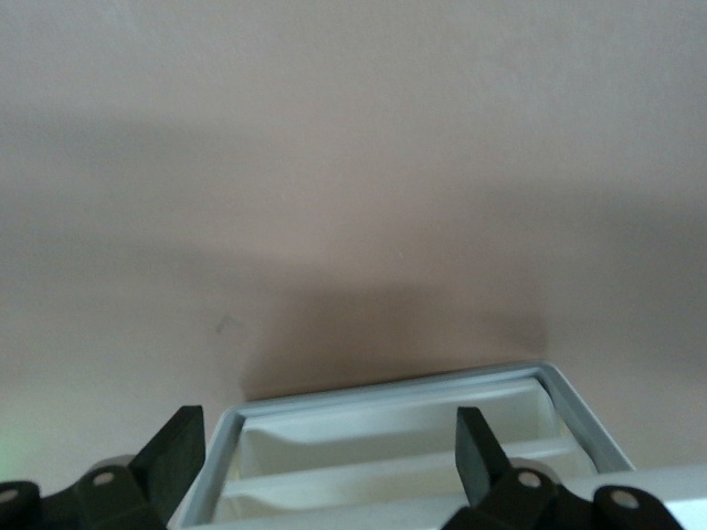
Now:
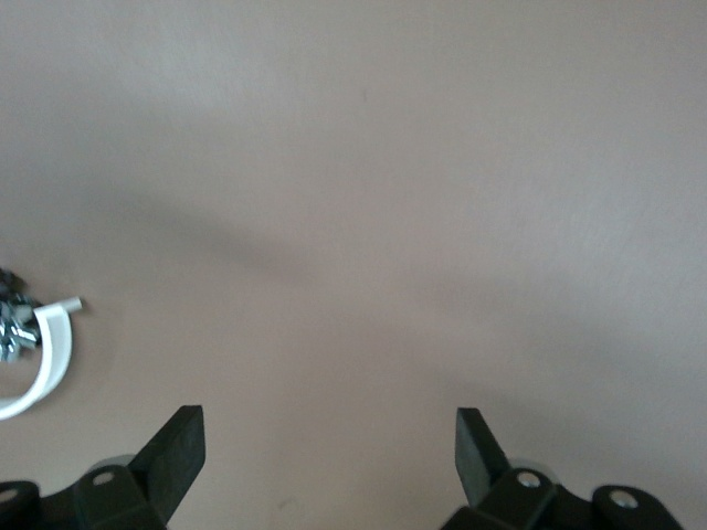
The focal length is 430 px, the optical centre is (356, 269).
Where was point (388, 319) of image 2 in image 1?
[249, 41]
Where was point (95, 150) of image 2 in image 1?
out of view
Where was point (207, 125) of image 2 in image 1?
out of view
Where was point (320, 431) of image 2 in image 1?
[226, 225]
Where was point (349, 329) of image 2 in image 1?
[207, 73]
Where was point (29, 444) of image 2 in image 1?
out of view
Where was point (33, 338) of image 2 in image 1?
out of view
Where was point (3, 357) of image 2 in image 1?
out of view
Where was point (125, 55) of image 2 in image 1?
out of view
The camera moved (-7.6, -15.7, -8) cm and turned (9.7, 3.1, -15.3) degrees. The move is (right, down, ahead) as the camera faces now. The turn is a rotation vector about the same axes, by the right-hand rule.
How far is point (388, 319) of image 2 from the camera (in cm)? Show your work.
Match in image 1: (249, 41)
Lens distortion: small
Without the rotation = (249, 41) rotated by (-9.7, -3.1, 15.3) degrees = (284, 104)
Disparity in y = 104 - 319 = -215 px
Pixels from centre = 104 - 269 = -165 px
Depth = (focal length * move down - pixels from centre * move ahead) / disparity = (430 * (-15.7) - (-165) * (-8)) / (-215) = (-6751 - 1320) / (-215) = -8071 / (-215) = 37.5 cm
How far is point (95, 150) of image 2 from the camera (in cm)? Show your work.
Match in image 1: out of view, so can't triangulate
Depth by eye ~ 35.4 cm
